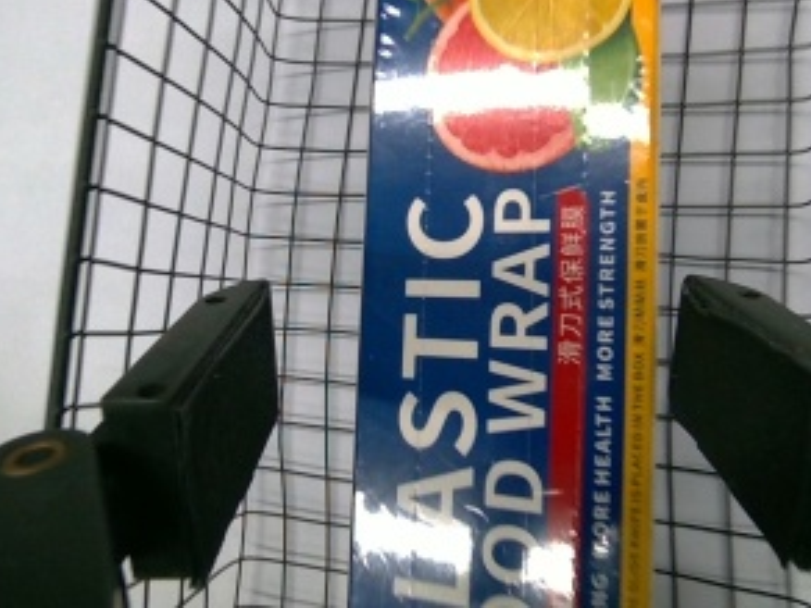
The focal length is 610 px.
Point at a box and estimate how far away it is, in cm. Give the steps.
Position in the image: (504, 406)
Opposite edges: (364, 271), (653, 275)
Size in pixels = √((653 - 364)² + (275 - 271)²) = 289 px
True size ≈ 4.9 cm
Distance from the camera = focal length × true size / size in pixels = 610 × 4.9 / 289 = 10.3 cm
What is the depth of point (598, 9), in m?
0.10
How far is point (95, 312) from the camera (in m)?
0.19
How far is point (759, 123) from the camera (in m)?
0.15
